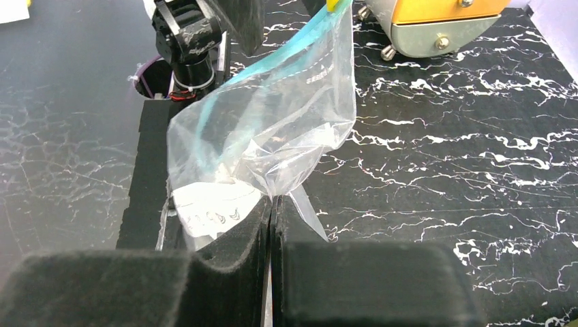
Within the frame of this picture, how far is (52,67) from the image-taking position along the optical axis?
496 millimetres

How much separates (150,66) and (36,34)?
0.228 m

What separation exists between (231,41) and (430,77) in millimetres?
390

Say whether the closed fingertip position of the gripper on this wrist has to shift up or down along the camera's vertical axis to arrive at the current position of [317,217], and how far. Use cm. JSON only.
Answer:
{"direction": "down", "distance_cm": 5.3}

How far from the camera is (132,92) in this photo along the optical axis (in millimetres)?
486

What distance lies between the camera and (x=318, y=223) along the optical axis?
40.3 centimetres

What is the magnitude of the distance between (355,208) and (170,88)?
357mm

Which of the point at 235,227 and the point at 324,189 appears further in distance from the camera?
the point at 324,189

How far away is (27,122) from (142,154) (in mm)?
188

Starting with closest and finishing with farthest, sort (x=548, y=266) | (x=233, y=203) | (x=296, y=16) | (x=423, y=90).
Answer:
(x=233, y=203) → (x=548, y=266) → (x=423, y=90) → (x=296, y=16)

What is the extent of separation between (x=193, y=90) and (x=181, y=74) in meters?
0.033

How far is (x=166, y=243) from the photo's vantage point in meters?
0.372

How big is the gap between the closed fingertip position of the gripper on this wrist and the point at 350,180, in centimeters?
30.8

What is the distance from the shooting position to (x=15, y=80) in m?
0.477

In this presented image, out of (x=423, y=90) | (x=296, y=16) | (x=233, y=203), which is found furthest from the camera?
(x=296, y=16)

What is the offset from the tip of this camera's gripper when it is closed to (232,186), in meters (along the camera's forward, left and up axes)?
(0.026, 0.025, 0.005)

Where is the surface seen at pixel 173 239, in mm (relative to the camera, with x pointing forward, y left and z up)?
(376, 148, -93)

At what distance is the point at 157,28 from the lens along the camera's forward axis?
390mm

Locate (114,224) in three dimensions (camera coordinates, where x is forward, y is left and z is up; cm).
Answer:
(37.8, 22.6, -7.5)

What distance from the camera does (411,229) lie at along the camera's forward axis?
0.412 metres

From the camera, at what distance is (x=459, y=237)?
1.356ft

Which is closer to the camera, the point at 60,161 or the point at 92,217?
the point at 92,217

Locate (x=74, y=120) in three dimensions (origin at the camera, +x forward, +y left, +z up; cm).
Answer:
(45.0, 33.0, 7.1)

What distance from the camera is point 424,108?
0.525 m

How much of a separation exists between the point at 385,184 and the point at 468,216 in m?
0.129

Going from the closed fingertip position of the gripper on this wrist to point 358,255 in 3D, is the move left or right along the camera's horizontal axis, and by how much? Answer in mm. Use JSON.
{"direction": "right", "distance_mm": 16}

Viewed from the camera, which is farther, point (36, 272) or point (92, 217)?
point (92, 217)
